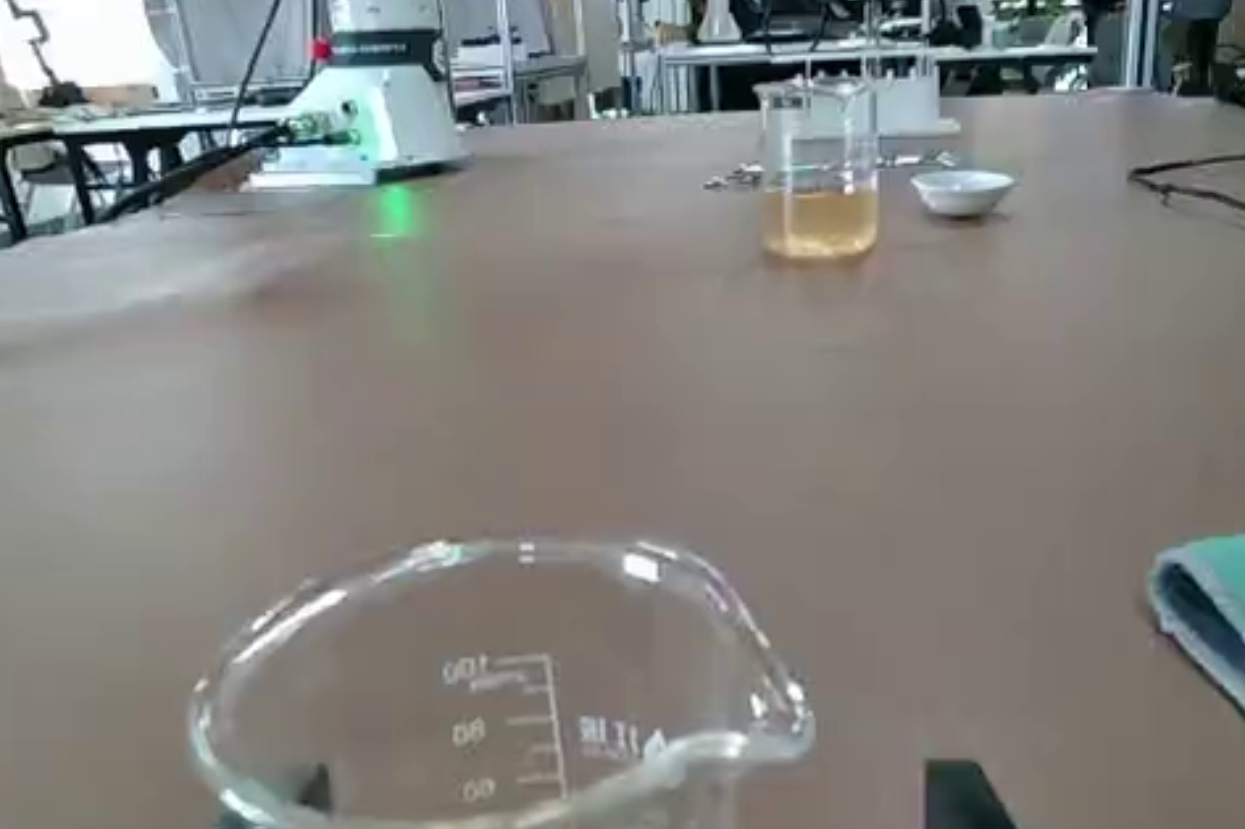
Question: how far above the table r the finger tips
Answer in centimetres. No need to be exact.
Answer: 3 centimeters.

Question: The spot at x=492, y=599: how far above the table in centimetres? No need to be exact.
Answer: 6 centimeters.

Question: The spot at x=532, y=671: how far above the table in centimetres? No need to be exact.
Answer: 5 centimeters.

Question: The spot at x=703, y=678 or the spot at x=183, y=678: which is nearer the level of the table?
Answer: The spot at x=183, y=678.

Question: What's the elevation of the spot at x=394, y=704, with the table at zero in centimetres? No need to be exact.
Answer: 5 centimeters.

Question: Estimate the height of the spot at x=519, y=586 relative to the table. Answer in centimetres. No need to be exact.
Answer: 6 centimeters.

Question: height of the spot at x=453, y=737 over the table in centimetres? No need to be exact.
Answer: 4 centimeters.

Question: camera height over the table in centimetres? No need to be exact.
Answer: 13 centimeters.

